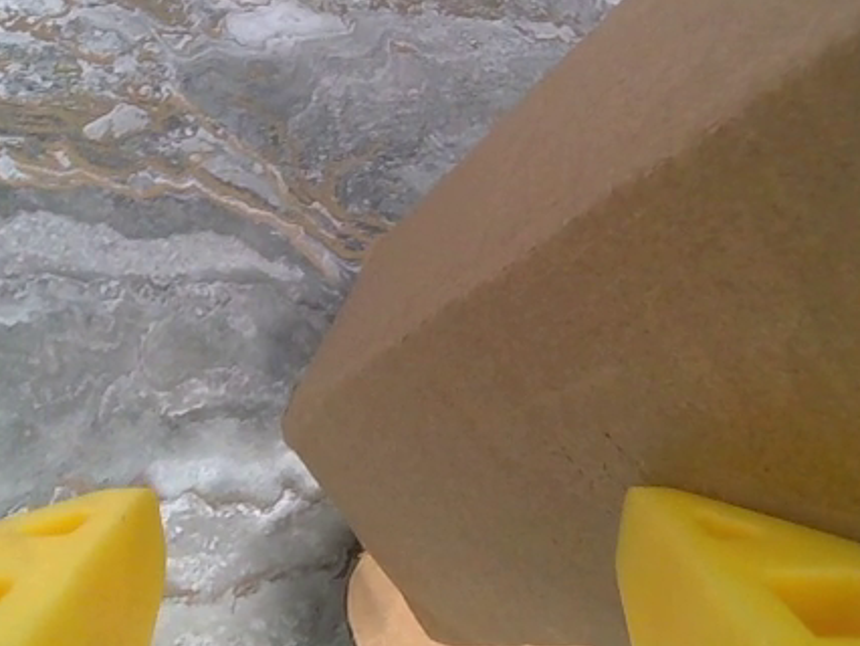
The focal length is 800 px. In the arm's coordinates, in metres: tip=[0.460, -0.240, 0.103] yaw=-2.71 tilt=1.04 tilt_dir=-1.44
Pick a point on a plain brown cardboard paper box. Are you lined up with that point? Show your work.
Plain brown cardboard paper box: at (713, 273)
Spot straight below the gripper: (202, 596)
Offset right in the picture ≈ 0.010 m
Offset up in the picture ≈ 0.017 m
Picture right, in the arm's axes = (cos(yaw), sin(yaw)) = (cos(-2.71), sin(-2.71)) = (-0.908, -0.418)
Picture up, in the arm's axes = (-sin(yaw), cos(yaw)) = (0.418, -0.908)
Move = offset right · picture right + offset up · picture up = 0.010 · (-0.908, -0.418) + 0.017 · (0.418, -0.908) = (-0.002, -0.020) m
Goal = tip + move = (0.460, -0.240) + (-0.002, -0.020) = (0.458, -0.260) m
Length of the move = √((-0.002)² + (-0.020)²) = 0.02010 m
Lined up (within 0.02 m)? 0.02010 ≥ 0.02, so no
